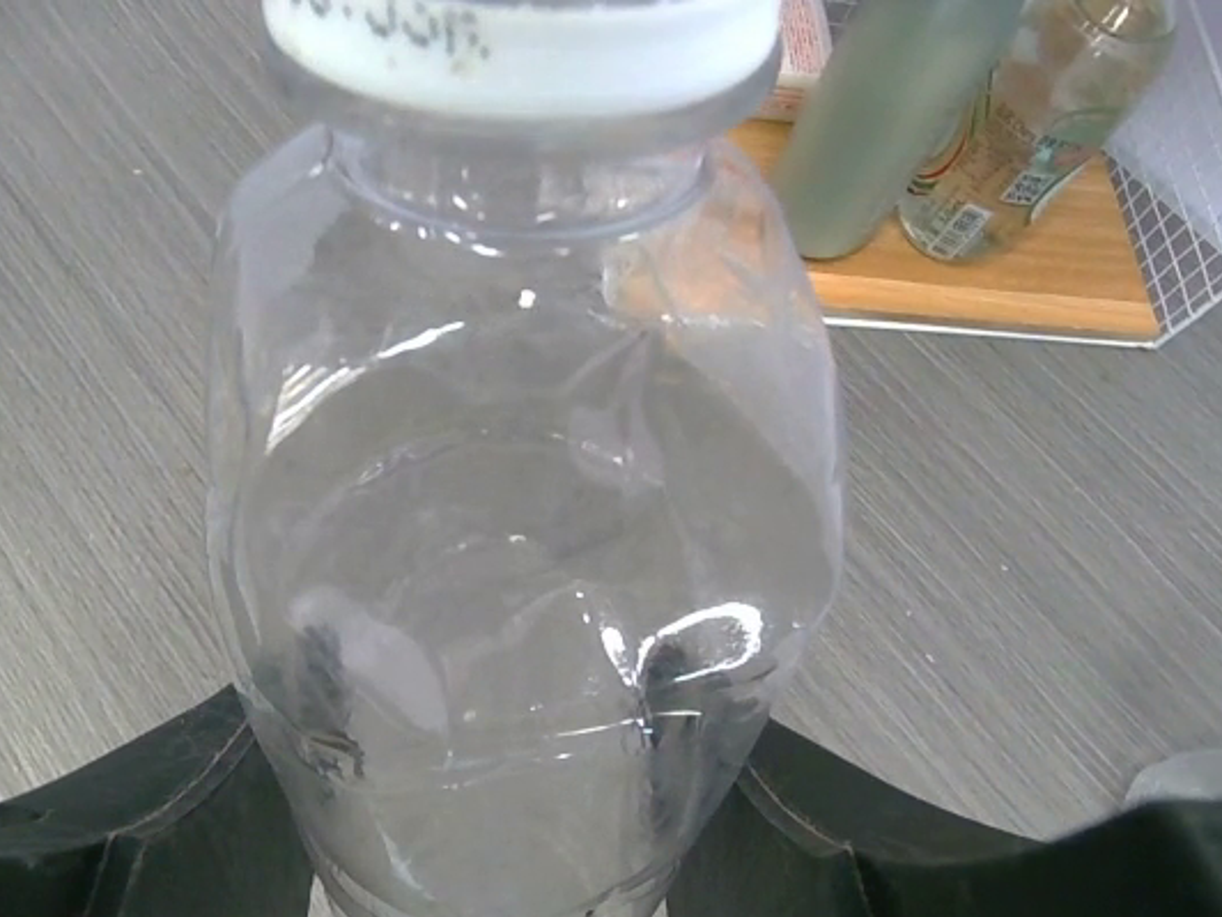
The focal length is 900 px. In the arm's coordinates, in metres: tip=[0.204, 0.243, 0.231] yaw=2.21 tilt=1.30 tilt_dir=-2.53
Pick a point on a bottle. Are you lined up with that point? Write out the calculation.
Bottle: at (1083, 63)
Going straight down, the gripper lands at: (434, 824)
Error right in the image ≈ 0.250 m
Error up in the image ≈ 0.289 m
Image right, in the arm's axes = (cos(yaw), sin(yaw)) = (cos(2.21), sin(2.21)) = (-0.597, 0.803)
Image up, in the arm's axes = (-sin(yaw), cos(yaw)) = (-0.803, -0.597)
Move = error right * image right + error up * image up = 0.250 * (-0.597, 0.803) + 0.289 * (-0.803, -0.597) = (-0.381, 0.028) m
New position = tip + move = (0.204, 0.243) + (-0.381, 0.028) = (-0.177, 0.271) m
Distance to move = sqrt((-0.381)^2 + 0.028^2) = 0.382 m
Lined up (within 0.02 m)? 0.382 >= 0.02, so no
